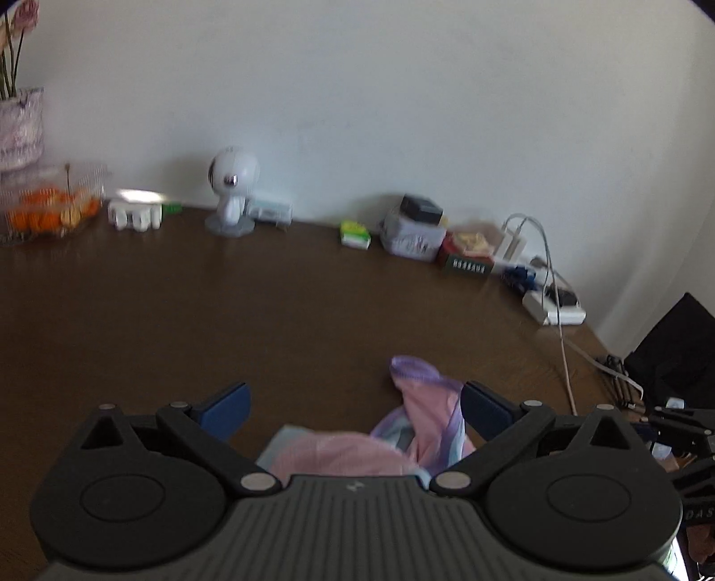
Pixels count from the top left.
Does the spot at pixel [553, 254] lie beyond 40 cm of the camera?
yes

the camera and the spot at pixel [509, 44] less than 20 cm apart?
no

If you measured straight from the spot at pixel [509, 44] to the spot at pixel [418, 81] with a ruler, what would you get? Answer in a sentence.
The distance separating the spot at pixel [509, 44] and the spot at pixel [418, 81] is roughly 19.1 cm.

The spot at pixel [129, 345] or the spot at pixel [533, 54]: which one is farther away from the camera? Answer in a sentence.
From the camera's viewpoint, the farther of the spot at pixel [129, 345] and the spot at pixel [533, 54] is the spot at pixel [533, 54].

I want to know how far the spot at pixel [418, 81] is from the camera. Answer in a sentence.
The estimated depth of the spot at pixel [418, 81] from the camera is 45.1 cm.

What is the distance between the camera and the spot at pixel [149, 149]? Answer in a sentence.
Seen from the camera, the spot at pixel [149, 149] lies at a depth of 45.2 cm.

